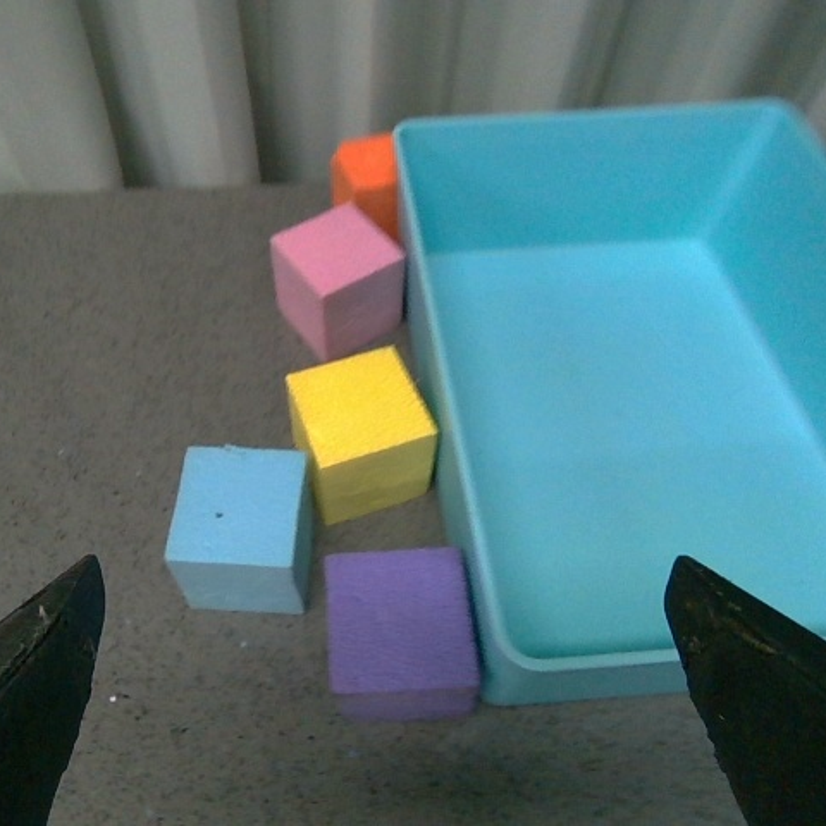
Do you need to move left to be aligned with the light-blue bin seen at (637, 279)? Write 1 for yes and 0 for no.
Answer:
0
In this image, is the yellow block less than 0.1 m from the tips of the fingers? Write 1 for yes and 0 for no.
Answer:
0
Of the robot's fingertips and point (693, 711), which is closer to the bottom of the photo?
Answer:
point (693, 711)
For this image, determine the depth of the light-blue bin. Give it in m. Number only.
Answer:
0.462
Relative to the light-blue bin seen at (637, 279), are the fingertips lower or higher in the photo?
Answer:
lower
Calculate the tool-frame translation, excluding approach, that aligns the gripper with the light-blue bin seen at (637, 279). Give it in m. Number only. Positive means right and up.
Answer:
(0.209, -0.079)
